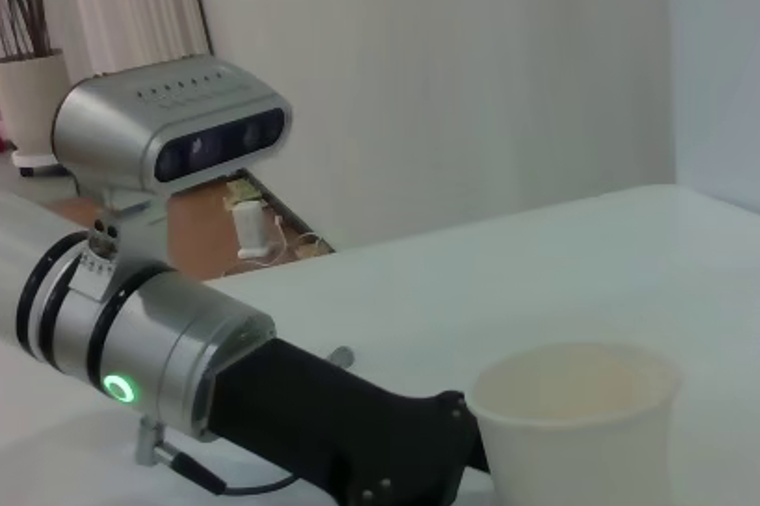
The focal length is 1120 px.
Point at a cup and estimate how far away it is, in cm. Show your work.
Location: (576, 469)
Edge pixels: (493, 479), (668, 479)
Span in pixels = 668 - 493 = 175 px
True span ≈ 6.0 cm
Depth = focal length · true span / span in pixels = 1120 · 6.0 / 175 = 38.4 cm
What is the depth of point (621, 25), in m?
1.207
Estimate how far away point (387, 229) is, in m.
2.140
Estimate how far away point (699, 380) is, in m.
0.555
